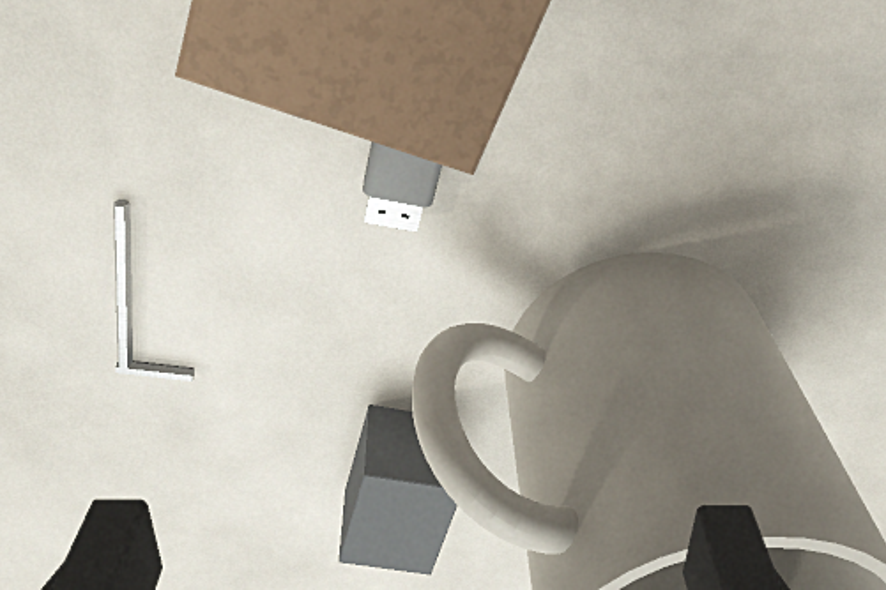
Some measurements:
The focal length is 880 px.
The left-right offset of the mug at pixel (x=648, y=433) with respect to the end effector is 47 mm to the right.
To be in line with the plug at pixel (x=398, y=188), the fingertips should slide 9 mm to the left.
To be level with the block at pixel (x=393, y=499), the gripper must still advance 79 mm.
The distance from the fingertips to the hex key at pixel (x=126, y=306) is 135 mm.
